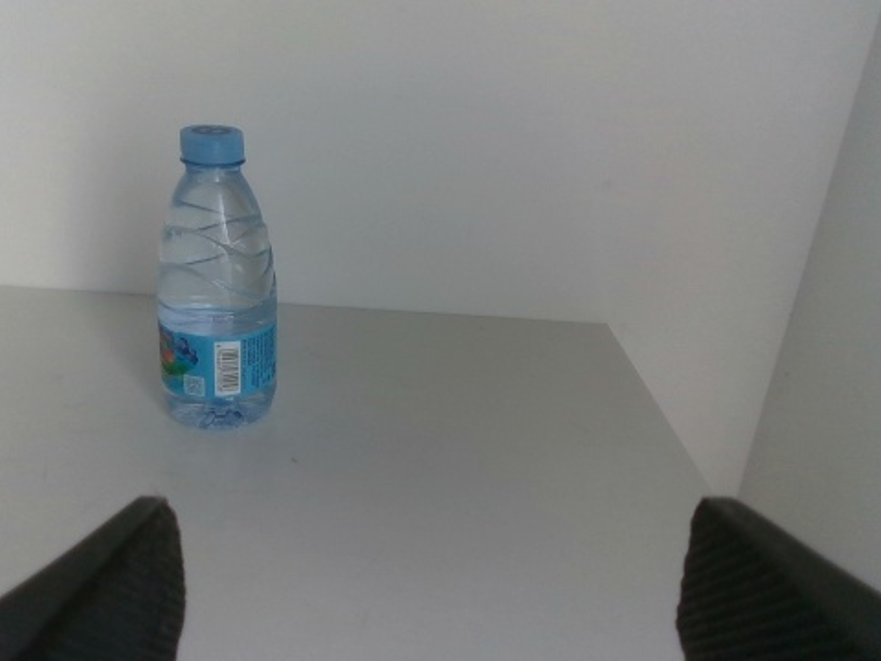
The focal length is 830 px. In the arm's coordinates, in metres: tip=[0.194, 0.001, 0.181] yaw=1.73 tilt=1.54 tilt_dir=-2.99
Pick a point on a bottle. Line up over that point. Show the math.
Bottle: at (217, 281)
Going straight down, the gripper lands: below the picture
Error right in the picture ≈ -0.098 m
Error up in the picture ≈ 0.339 m
Picture right, in the arm's axes = (cos(yaw), sin(yaw)) = (cos(1.73), sin(1.73)) = (-0.159, 0.987)
Picture up, in the arm's axes = (-sin(yaw), cos(yaw)) = (-0.987, -0.159)
Move = error right · picture right + error up · picture up = -0.098 · (-0.159, 0.987) + 0.339 · (-0.987, -0.159) = (-0.319, -0.151) m
Target = tip + move = (0.194, 0.001) + (-0.319, -0.151) = (-0.125, -0.150) m
Distance to move = √((-0.319)² + (-0.151)²) = 0.353 m
Lined up before the move (within 0.02 m)? 0.353 ≥ 0.02, so no
